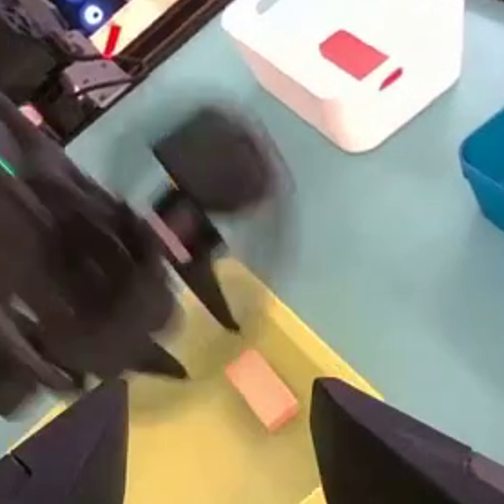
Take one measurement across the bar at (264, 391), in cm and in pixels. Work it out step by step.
Physical span ≈ 6.4 cm
Edge pixels: (237, 359), (288, 420)
Span in pixels = sqrt((288 - 237)^2 + (420 - 359)^2) = 80 px
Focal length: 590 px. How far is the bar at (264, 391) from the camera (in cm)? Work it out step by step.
Depth = focal length * physical span / span in pixels = 590 * 6.4 / 80 = 47.2 cm
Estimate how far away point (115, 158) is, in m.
0.685
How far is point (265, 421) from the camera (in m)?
0.437
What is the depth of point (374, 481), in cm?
8.2
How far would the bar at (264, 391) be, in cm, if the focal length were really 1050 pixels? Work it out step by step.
Depth = focal length * physical span / span in pixels = 1050 * 6.4 / 80 = 84.0 cm
